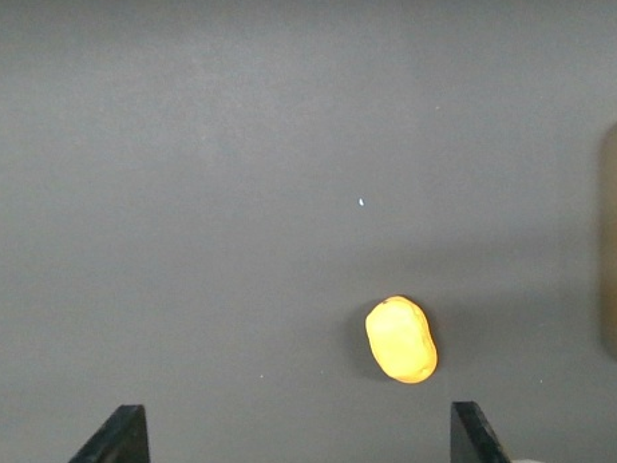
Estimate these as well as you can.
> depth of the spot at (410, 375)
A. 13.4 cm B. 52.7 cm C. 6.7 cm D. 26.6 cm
B
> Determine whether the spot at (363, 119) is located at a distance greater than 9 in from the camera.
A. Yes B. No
A
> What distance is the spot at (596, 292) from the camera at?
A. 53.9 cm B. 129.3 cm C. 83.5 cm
A
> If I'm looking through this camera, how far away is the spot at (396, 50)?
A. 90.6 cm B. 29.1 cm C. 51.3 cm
C
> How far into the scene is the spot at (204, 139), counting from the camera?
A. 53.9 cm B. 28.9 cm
A
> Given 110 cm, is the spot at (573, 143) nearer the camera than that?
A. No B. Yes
B
